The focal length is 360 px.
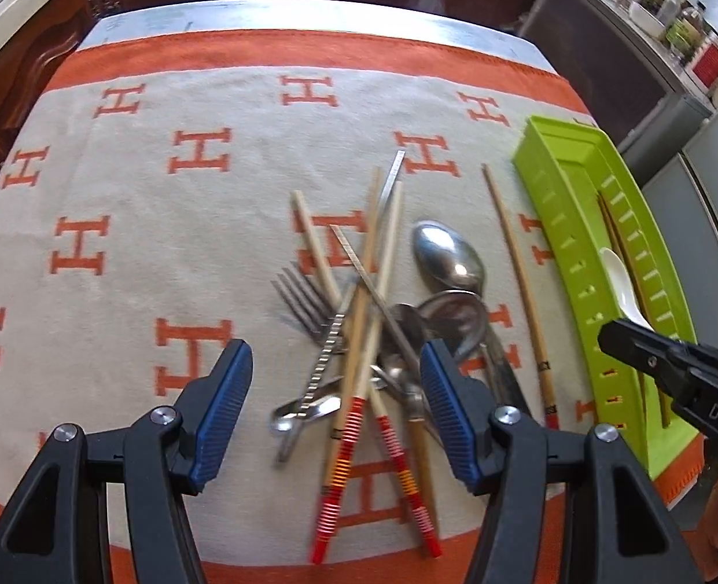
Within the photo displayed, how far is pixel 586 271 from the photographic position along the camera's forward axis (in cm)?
21.8

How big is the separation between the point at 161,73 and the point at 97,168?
0.121m

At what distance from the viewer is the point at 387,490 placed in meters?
0.174

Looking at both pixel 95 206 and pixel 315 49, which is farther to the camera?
pixel 315 49

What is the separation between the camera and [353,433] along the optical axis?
16.5 cm

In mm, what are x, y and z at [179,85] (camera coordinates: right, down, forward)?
(-158, -179, 246)

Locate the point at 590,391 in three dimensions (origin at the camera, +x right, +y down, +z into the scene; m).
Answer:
(0.172, 0.079, 0.218)

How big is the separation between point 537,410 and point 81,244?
1.054 feet

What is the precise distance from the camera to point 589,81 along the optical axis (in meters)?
0.635

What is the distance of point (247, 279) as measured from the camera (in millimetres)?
201

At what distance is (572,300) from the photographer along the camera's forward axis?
0.777 ft

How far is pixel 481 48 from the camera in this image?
1.214 feet

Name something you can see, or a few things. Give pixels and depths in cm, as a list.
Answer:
- fork (304, 299): 20.4 cm
- tray (561, 186): 22.8 cm

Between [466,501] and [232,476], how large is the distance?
5.19 inches

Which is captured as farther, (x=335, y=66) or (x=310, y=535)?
(x=335, y=66)

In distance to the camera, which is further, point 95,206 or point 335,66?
point 335,66

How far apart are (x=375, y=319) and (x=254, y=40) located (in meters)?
0.308

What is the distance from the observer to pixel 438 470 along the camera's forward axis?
18.3 centimetres
